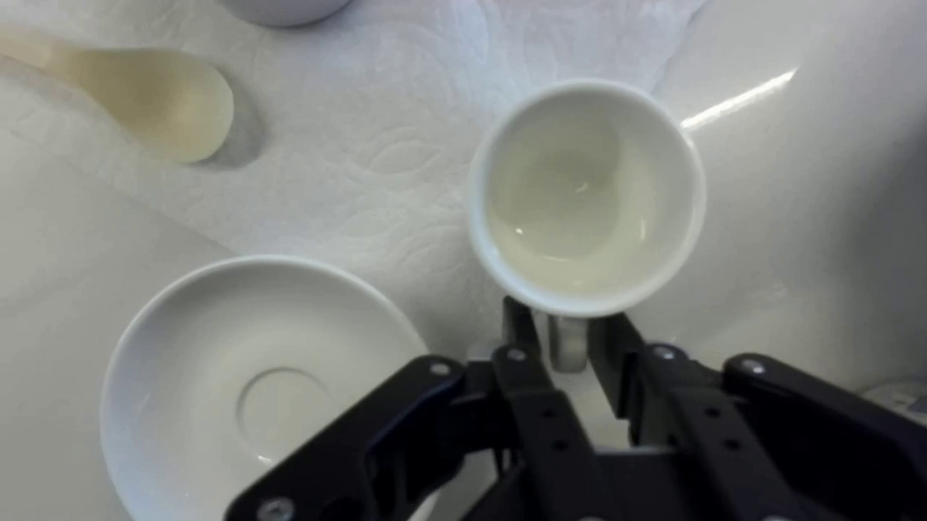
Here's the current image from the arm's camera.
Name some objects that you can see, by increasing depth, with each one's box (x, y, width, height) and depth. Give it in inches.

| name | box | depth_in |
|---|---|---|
| white paper towel | [0, 0, 702, 355] | 7.5 |
| white saucer | [101, 256, 326, 265] | 7.7 |

